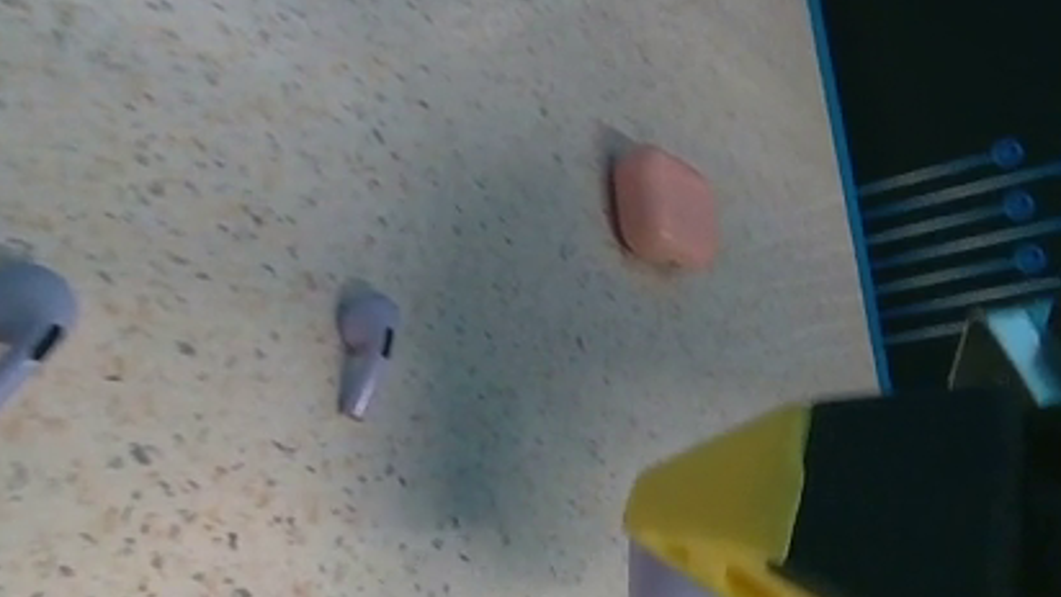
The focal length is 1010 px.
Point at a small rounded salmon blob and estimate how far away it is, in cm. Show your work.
Pixel: (665, 207)
Endpoints: (665, 150), (665, 263)
Size in pixels = 263 − 150 = 113 px
Real size ≈ 4.3 cm
Depth = focal length × real size / size in pixels = 1010 × 4.3 / 113 = 38.4 cm
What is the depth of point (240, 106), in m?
0.241
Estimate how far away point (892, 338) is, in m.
0.703
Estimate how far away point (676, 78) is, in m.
0.466
